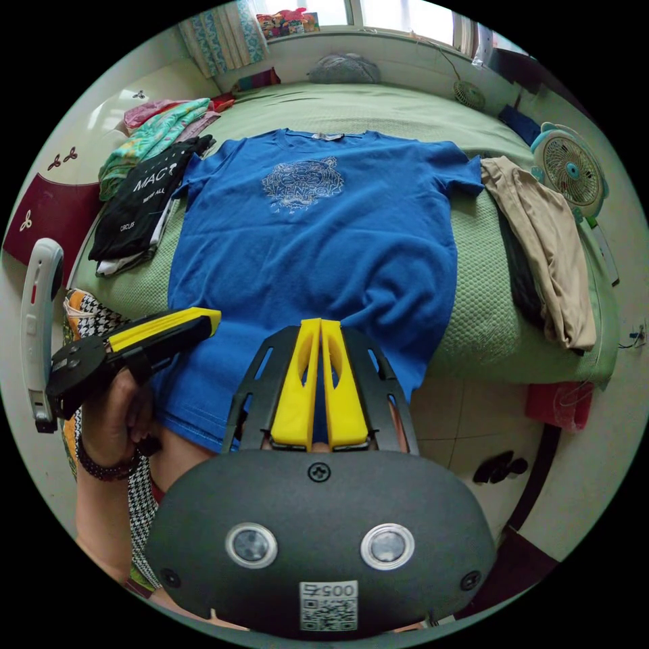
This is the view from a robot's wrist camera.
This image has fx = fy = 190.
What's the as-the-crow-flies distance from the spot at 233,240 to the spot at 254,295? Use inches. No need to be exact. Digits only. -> 4
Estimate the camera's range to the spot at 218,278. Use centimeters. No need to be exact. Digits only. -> 24
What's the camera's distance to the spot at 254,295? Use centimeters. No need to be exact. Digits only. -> 22
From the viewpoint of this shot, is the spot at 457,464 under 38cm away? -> No.
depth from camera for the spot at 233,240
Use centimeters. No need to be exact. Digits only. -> 24
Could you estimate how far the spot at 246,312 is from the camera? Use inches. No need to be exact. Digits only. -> 9
